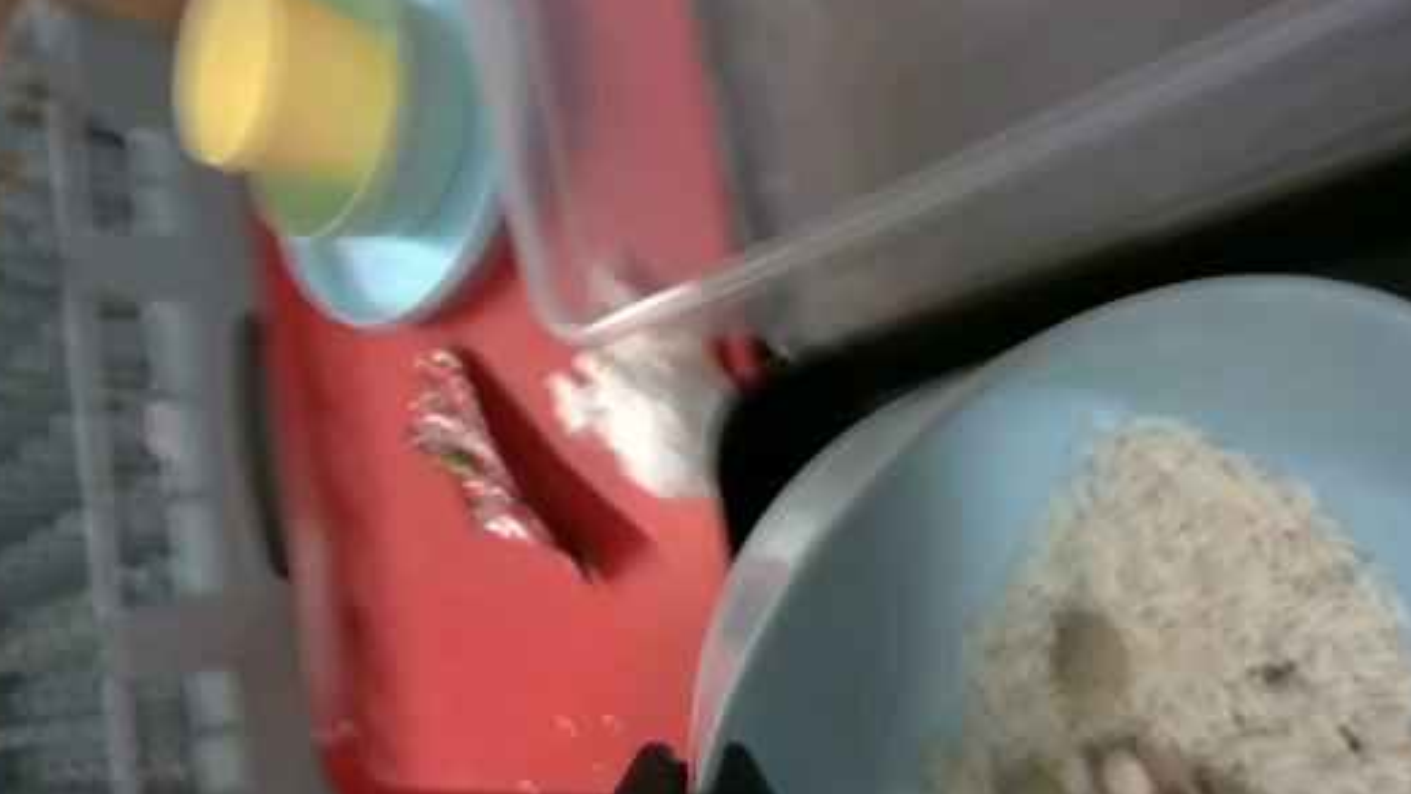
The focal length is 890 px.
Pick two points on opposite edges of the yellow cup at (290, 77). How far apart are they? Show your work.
True size ≈ 8.9 cm
Endpoints: (178, 65), (391, 89)
Apparent size = √((391 − 178)² + (89 − 65)²) = 214 px
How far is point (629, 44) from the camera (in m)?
0.33
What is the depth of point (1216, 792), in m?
0.13
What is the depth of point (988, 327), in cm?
23.6
